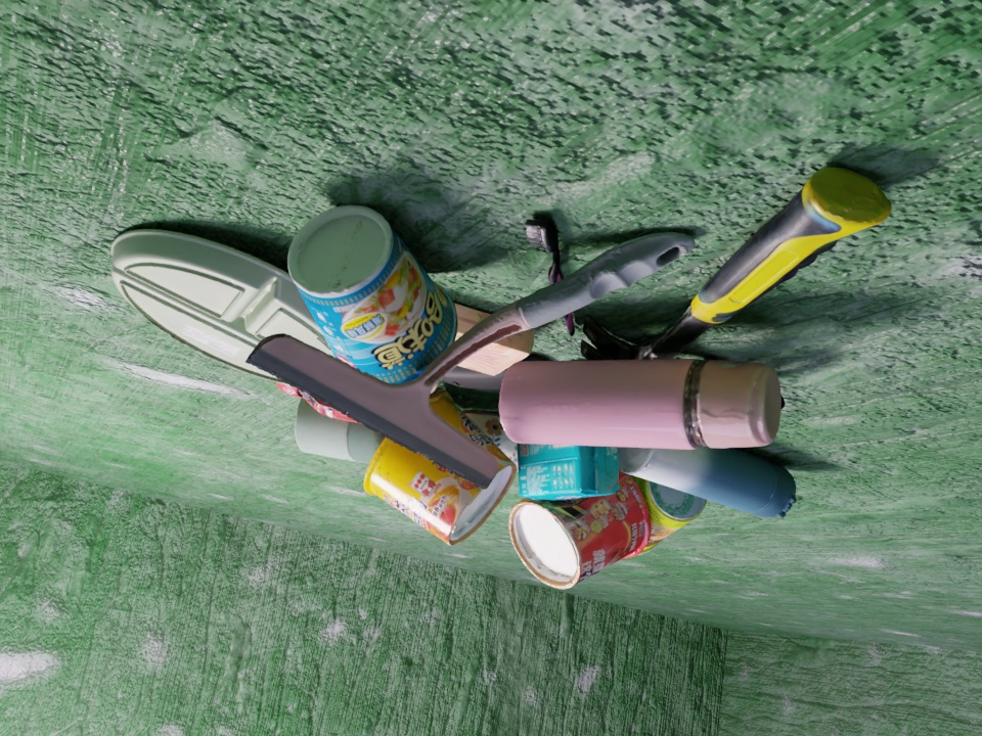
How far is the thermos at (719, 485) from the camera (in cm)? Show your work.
Edge pixels: (622, 448), (794, 502)
True span across the view ~ 19.0 cm
Span in the image = sqrt((794 - 622)**2 + (502 - 448)**2) = 180 px
Focal length ~ 940 px
Depth = focal length * true span / span in the image = 940 * 19.0 / 180 = 99.2 cm
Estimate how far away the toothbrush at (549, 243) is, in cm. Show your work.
Edge pixels: (528, 219), (574, 333)
True span across the view ~ 8.6 cm
Span in the image = sqrt((574 - 528)**2 + (333 - 219)**2) = 123 px
Depth = focal length * true span / span in the image = 940 * 8.6 / 123 = 65.7 cm
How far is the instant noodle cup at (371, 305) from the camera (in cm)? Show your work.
Edge pixels: (304, 225), (422, 371)
True span across the view ~ 12.7 cm
Span in the image = sqrt((422 - 304)**2 + (371 - 225)**2) = 188 px
Depth = focal length * true span / span in the image = 940 * 12.7 / 188 = 63.5 cm
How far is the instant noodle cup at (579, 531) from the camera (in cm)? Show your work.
Edge pixels: (512, 545), (648, 511)
True span across the view ~ 15.9 cm
Span in the image = sqrt((648 - 512)**2 + (545 - 511)**2) = 140 px
Depth = focal length * true span / span in the image = 940 * 15.9 / 140 = 106.8 cm
